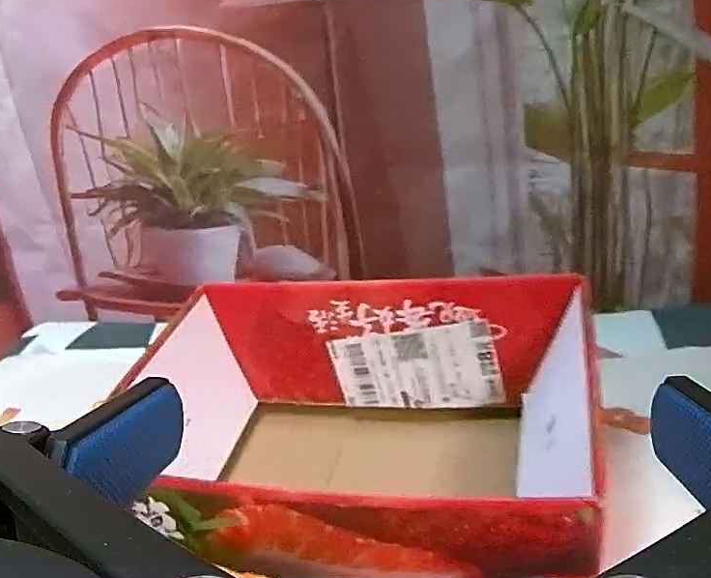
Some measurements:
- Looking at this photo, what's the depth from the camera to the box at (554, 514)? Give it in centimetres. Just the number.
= 32
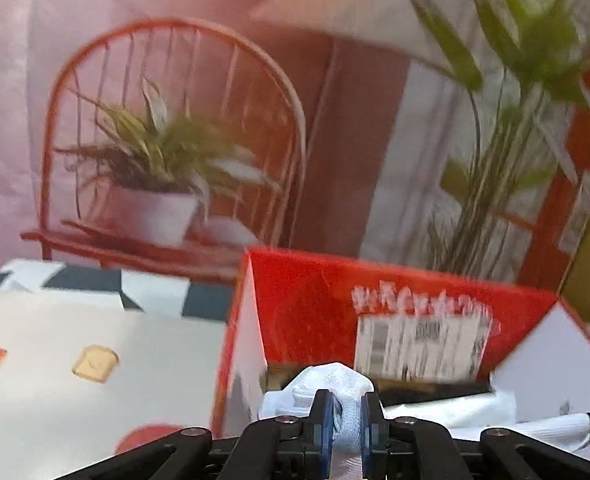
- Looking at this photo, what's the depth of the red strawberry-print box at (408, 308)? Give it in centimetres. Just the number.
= 36
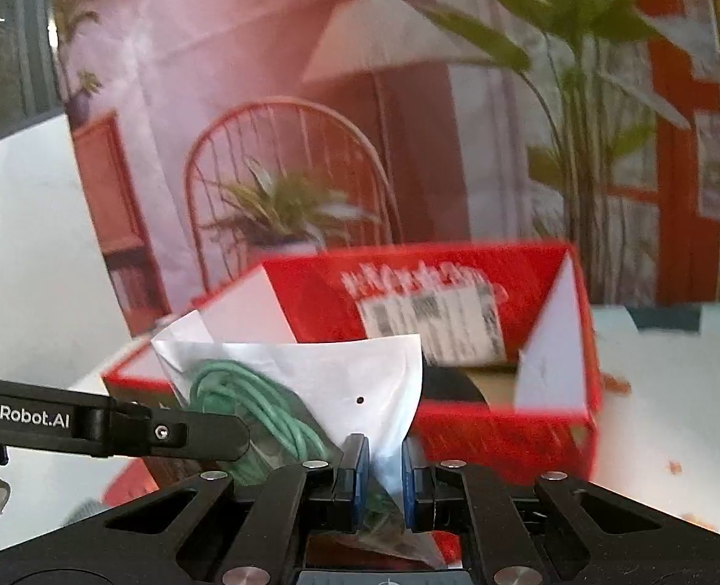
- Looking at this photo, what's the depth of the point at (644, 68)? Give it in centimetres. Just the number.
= 48
